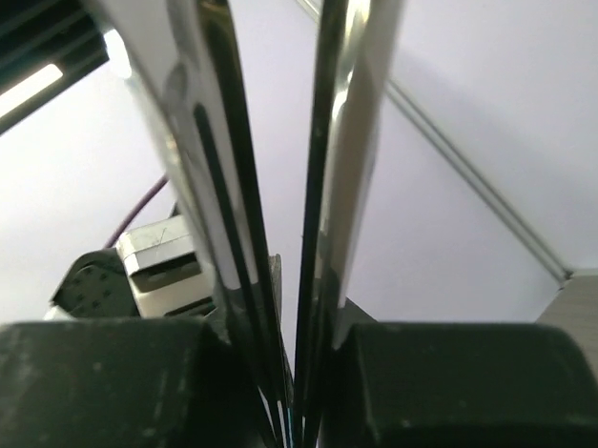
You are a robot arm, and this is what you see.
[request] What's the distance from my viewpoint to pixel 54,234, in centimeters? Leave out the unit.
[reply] 68.1
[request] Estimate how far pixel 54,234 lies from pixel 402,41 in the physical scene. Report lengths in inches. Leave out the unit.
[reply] 28.9
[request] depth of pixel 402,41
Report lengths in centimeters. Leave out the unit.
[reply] 69.3
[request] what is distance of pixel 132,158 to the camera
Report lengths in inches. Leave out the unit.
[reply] 28.1
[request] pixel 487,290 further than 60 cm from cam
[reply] Yes.
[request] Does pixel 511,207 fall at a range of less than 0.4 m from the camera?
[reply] No.
